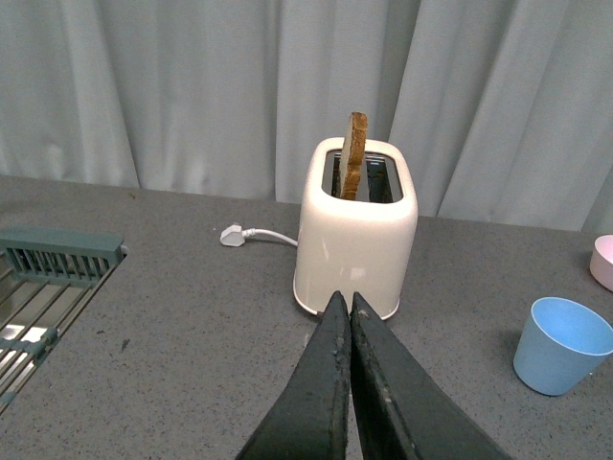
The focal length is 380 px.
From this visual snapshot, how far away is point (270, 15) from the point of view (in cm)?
58.4

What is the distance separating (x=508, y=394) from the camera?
0.412 m

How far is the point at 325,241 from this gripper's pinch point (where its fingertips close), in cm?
31.4

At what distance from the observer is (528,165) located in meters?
0.654

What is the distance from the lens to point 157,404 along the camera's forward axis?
0.380m

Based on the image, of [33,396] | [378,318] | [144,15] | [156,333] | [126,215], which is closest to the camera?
[378,318]

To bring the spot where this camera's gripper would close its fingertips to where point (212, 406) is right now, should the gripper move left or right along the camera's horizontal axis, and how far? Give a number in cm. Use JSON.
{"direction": "left", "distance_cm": 10.3}

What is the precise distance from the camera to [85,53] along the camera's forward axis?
0.616 metres

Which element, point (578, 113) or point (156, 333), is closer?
point (156, 333)

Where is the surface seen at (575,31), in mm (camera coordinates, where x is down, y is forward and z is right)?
(-291, 539, 382)

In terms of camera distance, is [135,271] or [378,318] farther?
[135,271]

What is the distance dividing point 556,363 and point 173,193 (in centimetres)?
67.2

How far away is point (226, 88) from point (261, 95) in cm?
6.0

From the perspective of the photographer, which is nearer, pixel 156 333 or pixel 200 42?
pixel 156 333

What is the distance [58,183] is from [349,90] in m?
0.605

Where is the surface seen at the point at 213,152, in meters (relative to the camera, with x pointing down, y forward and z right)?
(-0.154, 0.711, -0.173)

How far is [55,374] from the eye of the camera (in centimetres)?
40.4

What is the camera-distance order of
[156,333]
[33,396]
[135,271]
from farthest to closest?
[135,271] > [156,333] > [33,396]

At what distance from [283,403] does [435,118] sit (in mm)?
641

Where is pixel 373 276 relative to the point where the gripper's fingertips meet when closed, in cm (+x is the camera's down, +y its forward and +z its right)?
(2.5, 33.1, 6.7)

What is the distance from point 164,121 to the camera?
2.275ft

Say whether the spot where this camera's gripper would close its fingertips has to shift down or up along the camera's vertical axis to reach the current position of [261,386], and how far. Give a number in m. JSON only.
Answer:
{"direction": "down", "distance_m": 0.139}

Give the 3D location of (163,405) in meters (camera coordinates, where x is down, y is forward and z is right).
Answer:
(0.170, 0.380, -0.143)

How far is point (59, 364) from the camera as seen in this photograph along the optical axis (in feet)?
1.361

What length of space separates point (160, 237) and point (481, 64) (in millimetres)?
575

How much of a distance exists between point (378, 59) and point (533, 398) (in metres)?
0.502

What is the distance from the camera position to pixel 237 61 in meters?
0.612
